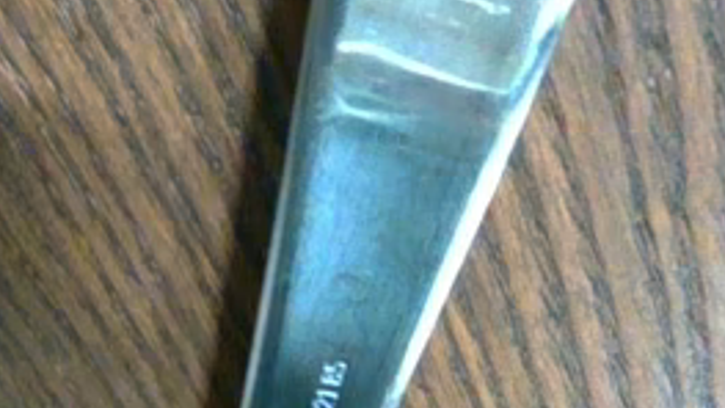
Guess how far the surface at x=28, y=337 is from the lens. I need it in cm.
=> About 7.8 cm.
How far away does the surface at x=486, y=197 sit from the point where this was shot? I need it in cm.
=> About 7.8 cm.
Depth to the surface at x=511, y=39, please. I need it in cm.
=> About 7.2 cm.
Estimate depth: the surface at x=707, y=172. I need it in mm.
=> About 81 mm.
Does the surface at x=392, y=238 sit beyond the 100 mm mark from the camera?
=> No.
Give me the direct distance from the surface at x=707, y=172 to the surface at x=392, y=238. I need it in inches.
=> About 1.1 in.
